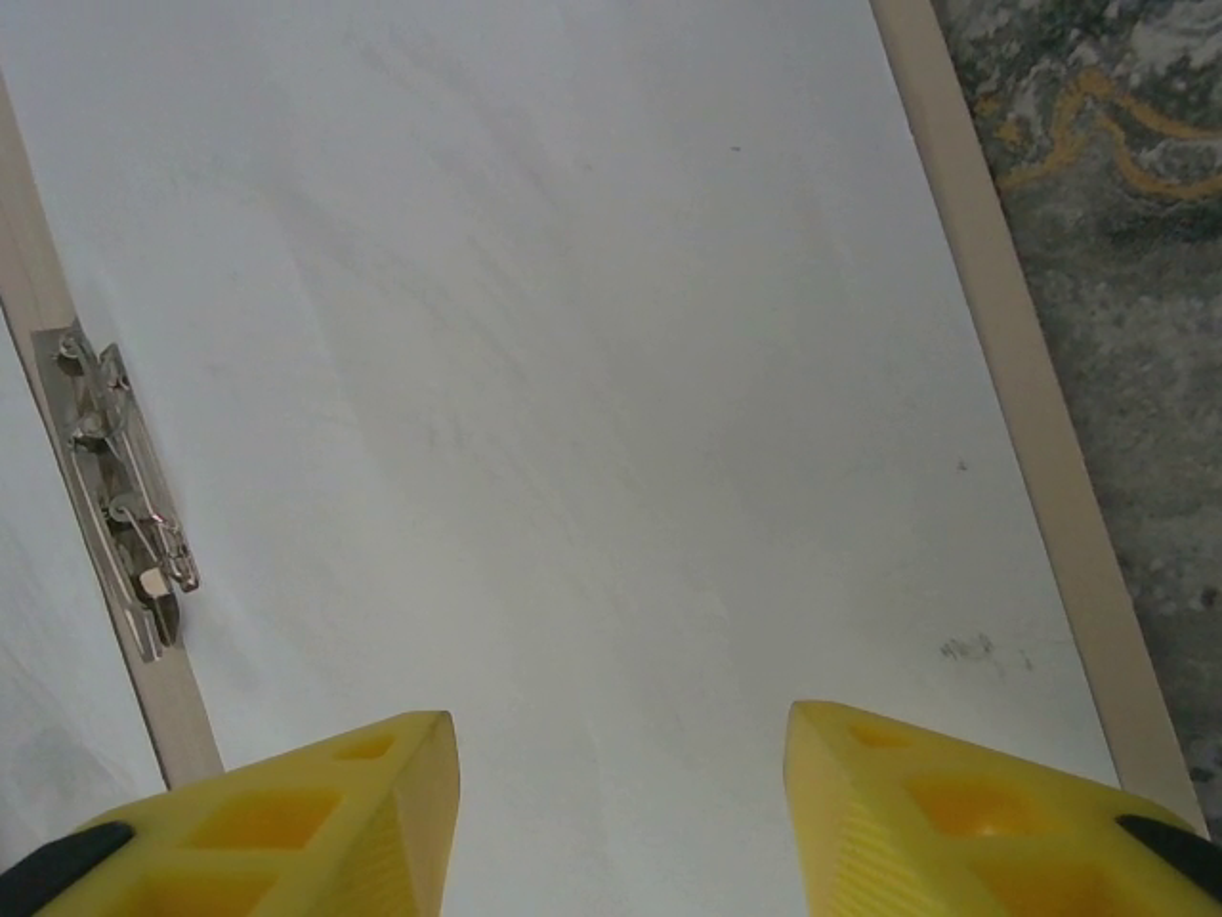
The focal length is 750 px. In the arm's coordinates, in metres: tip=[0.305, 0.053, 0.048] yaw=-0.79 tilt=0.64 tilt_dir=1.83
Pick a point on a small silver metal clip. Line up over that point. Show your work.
Small silver metal clip: at (111, 469)
Where the gripper would land: (734, 650)
Error right in the image ≈ -0.195 m
Error up in the image ≈ 0.018 m
Image right, in the arm's axes = (cos(yaw), sin(yaw)) = (cos(-0.79), sin(-0.79)) = (0.704, -0.710)
Image up, in the arm's axes = (-sin(yaw), cos(yaw)) = (0.710, 0.704)
Move = error right * image right + error up * image up = -0.195 * (0.704, -0.710) + 0.018 * (0.710, 0.704) = (-0.124, 0.151) m
Goal = tip + move = (0.305, 0.053) + (-0.124, 0.151) = (0.181, 0.204) m
Distance to move = sqrt((-0.124)^2 + 0.151^2) = 0.195 m
Already lined up (within 0.02 m)? 0.195 >= 0.02, so no
